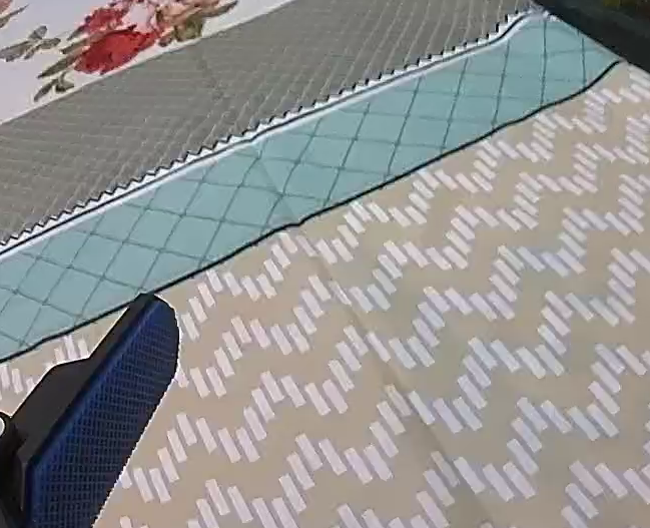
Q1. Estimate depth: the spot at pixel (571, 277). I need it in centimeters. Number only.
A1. 26.8

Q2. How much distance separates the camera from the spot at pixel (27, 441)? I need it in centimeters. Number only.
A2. 7.8

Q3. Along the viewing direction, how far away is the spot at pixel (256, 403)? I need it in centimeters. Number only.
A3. 26.0

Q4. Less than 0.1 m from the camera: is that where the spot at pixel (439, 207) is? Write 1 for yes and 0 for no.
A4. 0

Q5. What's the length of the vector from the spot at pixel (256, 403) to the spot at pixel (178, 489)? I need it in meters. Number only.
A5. 0.051

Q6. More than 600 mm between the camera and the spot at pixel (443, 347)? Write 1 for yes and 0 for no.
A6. 0

